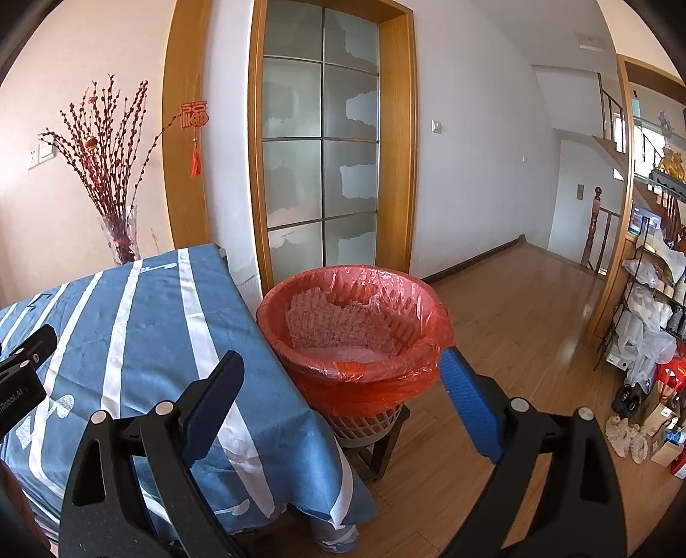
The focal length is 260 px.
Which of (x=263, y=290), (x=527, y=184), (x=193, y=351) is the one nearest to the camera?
(x=193, y=351)

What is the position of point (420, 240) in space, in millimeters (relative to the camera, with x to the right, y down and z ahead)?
(546, -274, 1778)

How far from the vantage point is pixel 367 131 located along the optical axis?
1.538 m

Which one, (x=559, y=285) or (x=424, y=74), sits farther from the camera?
(x=559, y=285)

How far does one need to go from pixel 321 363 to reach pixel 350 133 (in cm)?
156.8

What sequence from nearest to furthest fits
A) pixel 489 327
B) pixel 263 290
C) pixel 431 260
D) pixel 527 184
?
pixel 263 290
pixel 489 327
pixel 431 260
pixel 527 184

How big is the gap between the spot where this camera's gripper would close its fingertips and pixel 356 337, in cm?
36.6

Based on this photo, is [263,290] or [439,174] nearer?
[263,290]

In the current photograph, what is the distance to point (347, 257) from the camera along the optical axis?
1.837m

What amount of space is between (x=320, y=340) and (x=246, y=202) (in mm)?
791

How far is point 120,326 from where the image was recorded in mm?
294

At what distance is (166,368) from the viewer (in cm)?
23.7

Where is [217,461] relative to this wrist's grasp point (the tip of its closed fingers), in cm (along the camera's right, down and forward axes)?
(-10.2, 11.1, 3.0)

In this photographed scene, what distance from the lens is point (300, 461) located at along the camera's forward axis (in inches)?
8.71

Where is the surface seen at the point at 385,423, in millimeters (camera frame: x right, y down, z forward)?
(73, 246, 403)

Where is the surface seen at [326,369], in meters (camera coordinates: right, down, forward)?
(-0.017, 0.095, 0.270)

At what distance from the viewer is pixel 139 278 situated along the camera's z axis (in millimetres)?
442

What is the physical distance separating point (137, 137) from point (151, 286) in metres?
0.693

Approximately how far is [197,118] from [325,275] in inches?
17.75

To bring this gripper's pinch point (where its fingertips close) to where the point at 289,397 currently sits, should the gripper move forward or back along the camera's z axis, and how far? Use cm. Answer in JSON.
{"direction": "forward", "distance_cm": 9.4}

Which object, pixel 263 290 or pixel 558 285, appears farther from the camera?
pixel 558 285

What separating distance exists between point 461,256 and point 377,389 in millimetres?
2218

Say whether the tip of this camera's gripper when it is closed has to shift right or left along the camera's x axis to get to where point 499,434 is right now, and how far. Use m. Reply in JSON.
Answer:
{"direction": "right", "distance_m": 0.045}

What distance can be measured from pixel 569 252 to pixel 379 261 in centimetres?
404.5

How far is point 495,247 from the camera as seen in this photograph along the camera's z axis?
2.617 metres

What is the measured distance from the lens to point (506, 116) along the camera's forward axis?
1.974 m

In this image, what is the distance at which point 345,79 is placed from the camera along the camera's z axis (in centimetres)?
129.1
